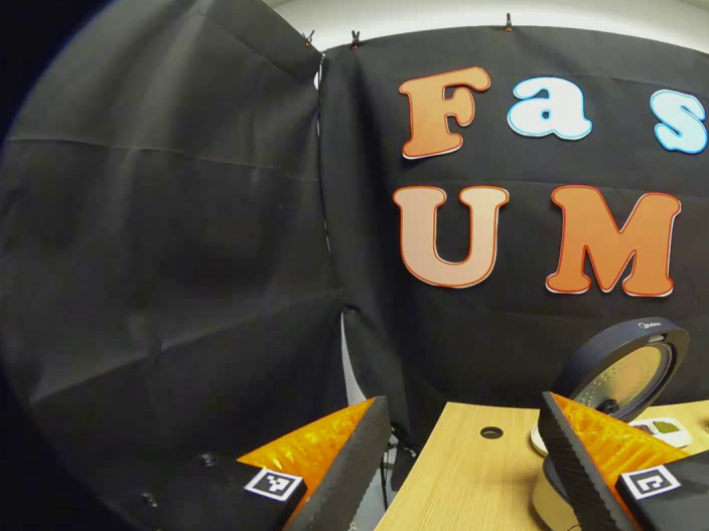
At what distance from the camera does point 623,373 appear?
29.2 cm
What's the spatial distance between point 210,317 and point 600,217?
92.8 cm
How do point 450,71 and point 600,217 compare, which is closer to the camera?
Point 600,217
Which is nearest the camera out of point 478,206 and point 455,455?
Point 455,455
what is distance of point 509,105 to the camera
70.6 cm
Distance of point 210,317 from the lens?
61.4 cm
